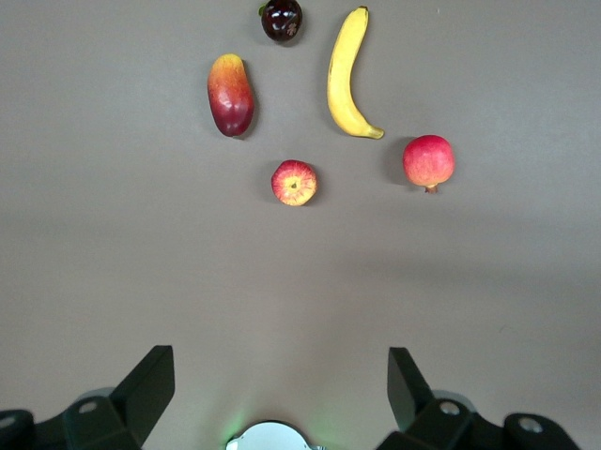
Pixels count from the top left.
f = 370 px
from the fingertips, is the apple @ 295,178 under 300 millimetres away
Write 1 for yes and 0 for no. 0
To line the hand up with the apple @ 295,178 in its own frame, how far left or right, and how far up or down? 3 millimetres to the left, then 104 millimetres up
